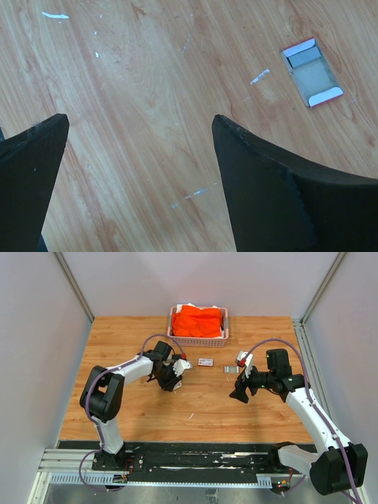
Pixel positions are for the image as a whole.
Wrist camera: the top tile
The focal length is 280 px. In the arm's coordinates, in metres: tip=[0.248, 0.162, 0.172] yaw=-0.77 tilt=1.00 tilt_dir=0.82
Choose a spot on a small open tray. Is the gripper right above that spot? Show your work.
Small open tray: at (312, 72)
Where the gripper would land: (149, 122)
Gap right in the image ≈ 0.180 m
Gap up in the image ≈ 0.053 m
Image right, in the arm's axes = (cos(yaw), sin(yaw)) = (cos(-0.77), sin(-0.77)) = (0.718, -0.696)
Image up, in the arm's axes = (-sin(yaw), cos(yaw)) = (0.696, 0.718)
Move = gap right * image right + gap up * image up = 0.180 * (0.718, -0.696) + 0.053 * (0.696, 0.718) = (0.166, -0.087) m
Target = tip + move = (0.248, 0.162) + (0.166, -0.087) = (0.414, 0.075) m
Distance to move = sqrt(0.166^2 + (-0.087)^2) = 0.187 m
Lined up (within 0.02 m)? 0.187 >= 0.02, so no
